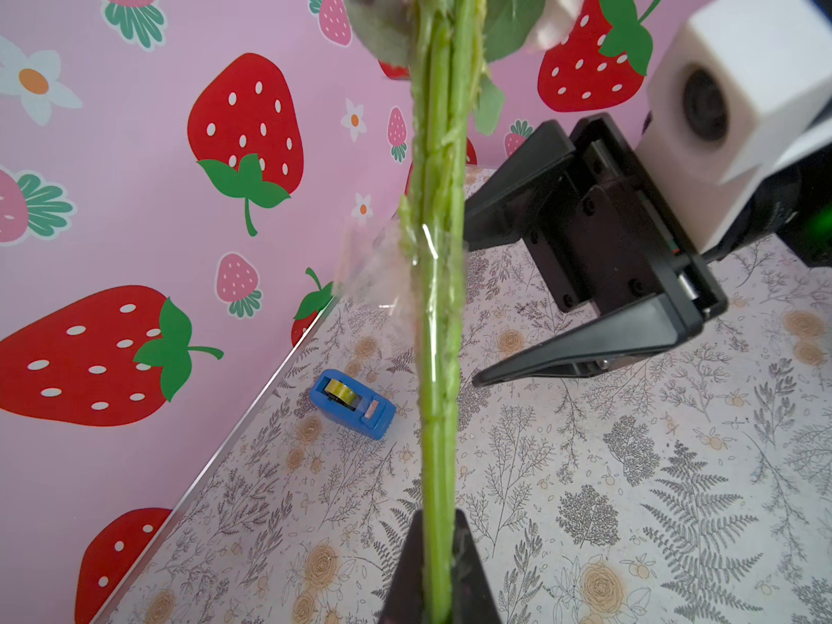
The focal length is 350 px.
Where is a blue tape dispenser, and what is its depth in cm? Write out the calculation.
Pixel: (349, 404)
Opposite edges: (315, 383), (388, 426)
Size in pixels = √((388 − 315)² + (426 − 383)²) = 85 px
True size ≈ 12.4 cm
Depth = focal length × true size ÷ size in pixels = 350 × 12.4 ÷ 85 = 51.1 cm
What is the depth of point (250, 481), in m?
0.502
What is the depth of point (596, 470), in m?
0.398
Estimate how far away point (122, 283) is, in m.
0.387
